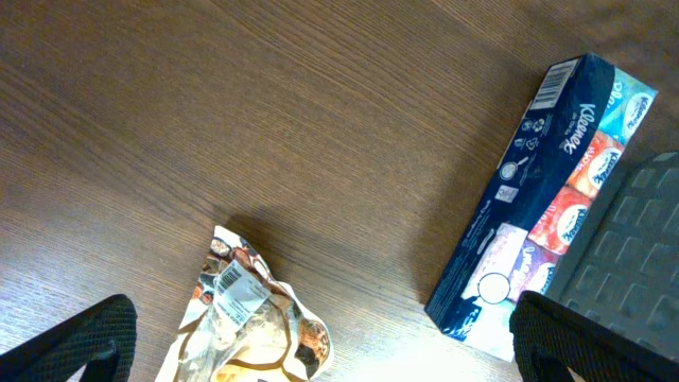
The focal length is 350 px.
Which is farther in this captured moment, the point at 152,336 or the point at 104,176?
the point at 152,336

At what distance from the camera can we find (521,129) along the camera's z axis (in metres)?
0.329

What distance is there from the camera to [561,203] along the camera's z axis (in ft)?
0.941

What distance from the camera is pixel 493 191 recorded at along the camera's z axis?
1.069 feet

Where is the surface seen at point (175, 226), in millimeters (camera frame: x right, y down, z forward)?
(-145, 30, 301)

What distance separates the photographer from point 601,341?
62 mm

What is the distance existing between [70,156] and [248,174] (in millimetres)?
144

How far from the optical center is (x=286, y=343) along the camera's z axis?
10.55 inches

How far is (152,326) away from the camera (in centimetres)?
30.9

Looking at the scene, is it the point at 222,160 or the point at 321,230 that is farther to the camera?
the point at 321,230

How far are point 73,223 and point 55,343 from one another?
0.925 ft

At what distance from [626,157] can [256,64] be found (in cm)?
38.6

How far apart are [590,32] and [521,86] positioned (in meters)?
0.089

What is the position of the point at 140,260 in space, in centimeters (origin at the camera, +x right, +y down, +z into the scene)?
(-17.5, 6.0, 30.0)

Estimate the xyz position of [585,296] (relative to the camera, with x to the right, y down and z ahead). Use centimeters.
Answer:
(23.4, 10.0, 32.6)

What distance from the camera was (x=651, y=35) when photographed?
0.346 m

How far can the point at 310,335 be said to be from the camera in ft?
0.877

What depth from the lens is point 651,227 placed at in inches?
11.68

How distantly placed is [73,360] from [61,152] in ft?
0.930

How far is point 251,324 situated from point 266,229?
8.2 centimetres
